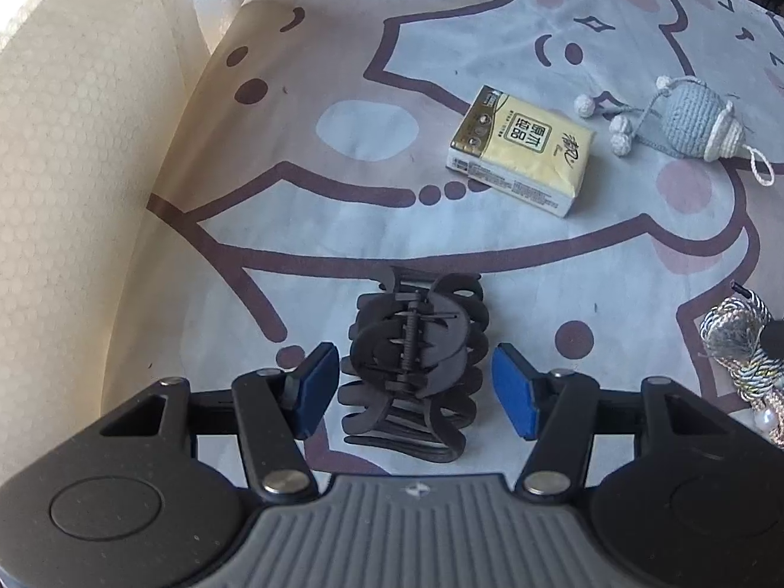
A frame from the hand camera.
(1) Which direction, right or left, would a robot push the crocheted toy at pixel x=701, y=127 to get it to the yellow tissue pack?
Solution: left
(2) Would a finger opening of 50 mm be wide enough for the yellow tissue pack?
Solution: no
